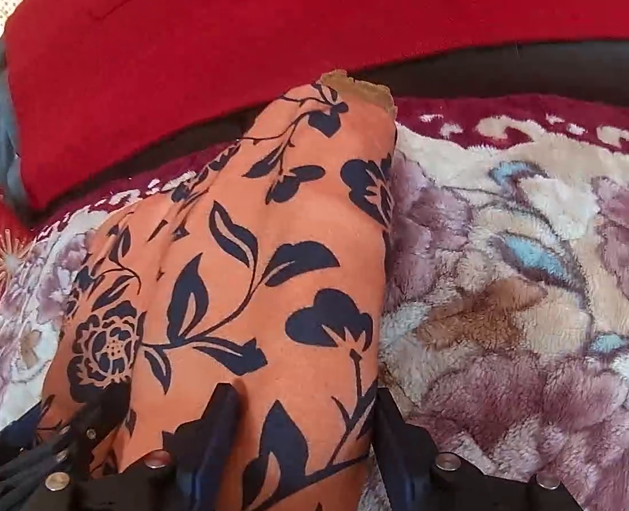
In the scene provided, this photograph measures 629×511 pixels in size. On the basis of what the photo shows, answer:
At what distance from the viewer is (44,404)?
6.73 inches

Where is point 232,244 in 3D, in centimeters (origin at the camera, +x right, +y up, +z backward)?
(-3.8, 0.6, -15.9)

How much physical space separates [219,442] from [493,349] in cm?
13.1

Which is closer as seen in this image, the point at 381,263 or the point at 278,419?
the point at 278,419

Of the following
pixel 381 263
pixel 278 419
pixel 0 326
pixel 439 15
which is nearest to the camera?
pixel 278 419

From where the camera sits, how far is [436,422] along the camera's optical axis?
141 mm

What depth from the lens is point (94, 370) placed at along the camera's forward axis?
0.181 metres

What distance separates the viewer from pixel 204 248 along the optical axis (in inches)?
6.38

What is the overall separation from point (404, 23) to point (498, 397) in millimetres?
332

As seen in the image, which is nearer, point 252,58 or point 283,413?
point 283,413

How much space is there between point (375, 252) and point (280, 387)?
70mm

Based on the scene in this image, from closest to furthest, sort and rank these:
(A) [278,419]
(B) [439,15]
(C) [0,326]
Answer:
(A) [278,419] → (B) [439,15] → (C) [0,326]

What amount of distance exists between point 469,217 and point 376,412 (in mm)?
142

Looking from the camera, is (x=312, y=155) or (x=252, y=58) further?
(x=252, y=58)

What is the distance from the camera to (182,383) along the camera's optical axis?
0.128m

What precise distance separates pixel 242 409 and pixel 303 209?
86 mm

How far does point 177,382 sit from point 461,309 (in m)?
0.142

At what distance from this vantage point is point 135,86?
405 mm

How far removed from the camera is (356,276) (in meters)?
0.139

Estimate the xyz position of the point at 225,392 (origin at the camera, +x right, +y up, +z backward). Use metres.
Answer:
(-0.030, -0.045, -0.107)

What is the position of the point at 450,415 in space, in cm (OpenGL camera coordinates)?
(6.4, -7.1, -14.0)

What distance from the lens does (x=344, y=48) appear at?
31.9 centimetres

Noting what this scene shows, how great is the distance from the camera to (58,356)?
0.190m
